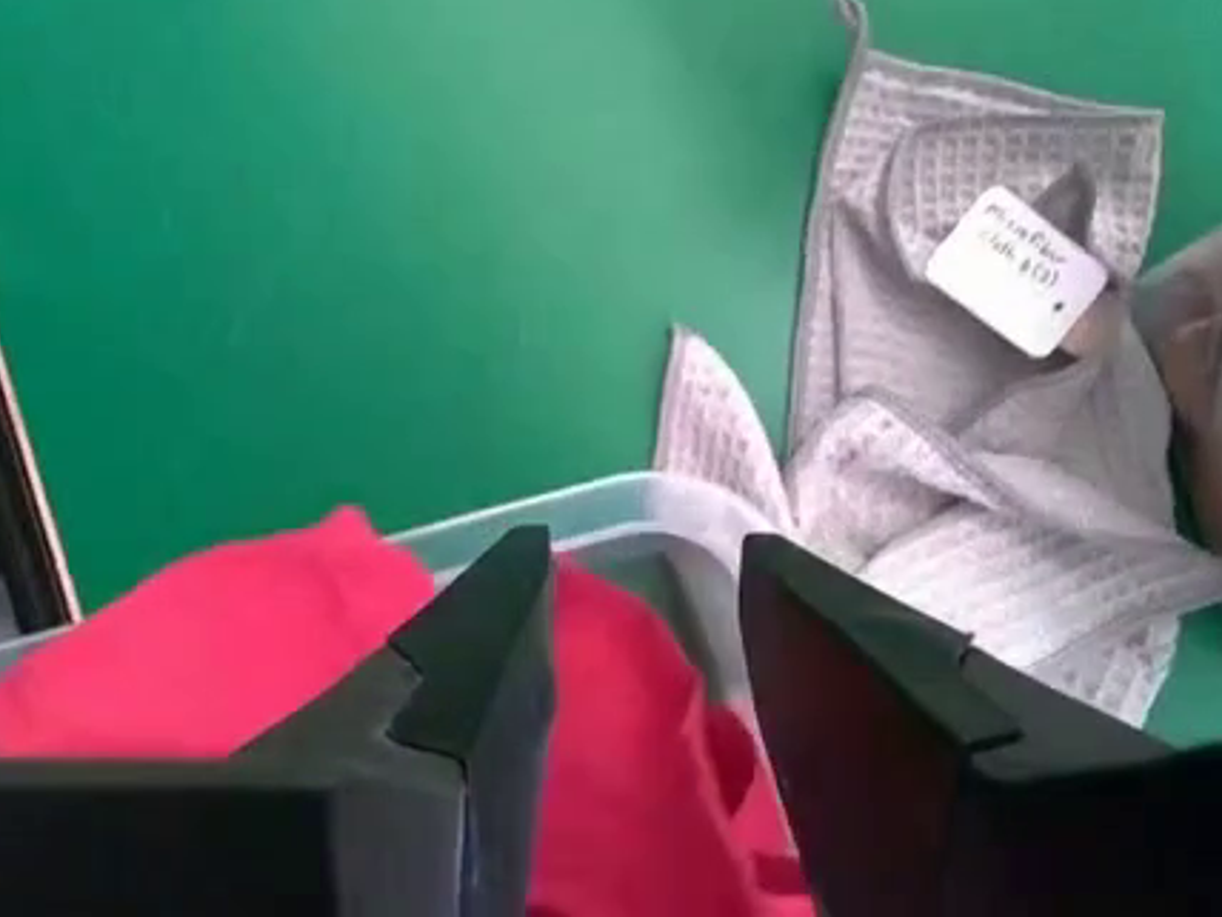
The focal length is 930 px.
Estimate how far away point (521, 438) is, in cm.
32.4
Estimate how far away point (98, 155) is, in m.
0.363
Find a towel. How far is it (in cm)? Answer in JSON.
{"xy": [969, 478], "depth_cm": 27.9}
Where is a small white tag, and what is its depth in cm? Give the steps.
Position in the image: (1009, 264)
Edges: (958, 226), (1075, 321)
Apparent size = √((1075 − 958)² + (321 − 226)²) = 151 px
Real size ≈ 4.8 cm
Depth = focal length × real size ÷ apparent size = 930 × 4.8 ÷ 151 = 29.6 cm
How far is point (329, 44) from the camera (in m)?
0.358
